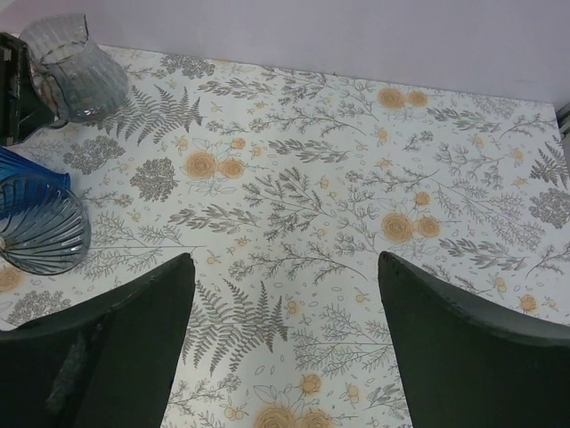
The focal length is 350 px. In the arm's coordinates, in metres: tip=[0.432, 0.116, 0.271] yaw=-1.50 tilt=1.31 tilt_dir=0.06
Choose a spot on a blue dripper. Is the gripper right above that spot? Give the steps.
Blue dripper: pixel (34, 178)
Spot straight below the gripper: (277, 335)
Gap right in the image: about -0.261 m
Gap up in the image: about 0.151 m
Image right, in the arm's axes = (cos(yaw), sin(yaw)) = (cos(-1.50), sin(-1.50)) = (0.071, -0.997)
Image up, in the arm's axes = (-sin(yaw), cos(yaw)) = (0.997, 0.071)
Move = gap right * image right + gap up * image up = -0.261 * (0.071, -0.997) + 0.151 * (0.997, 0.071) = (0.132, 0.271) m
New position = tip + move = (0.432, 0.116) + (0.132, 0.271) = (0.564, 0.387) m
Length of the move = sqrt(0.132^2 + 0.271^2) = 0.301 m
Lined up (within 0.02 m)? 0.301 >= 0.02, so no
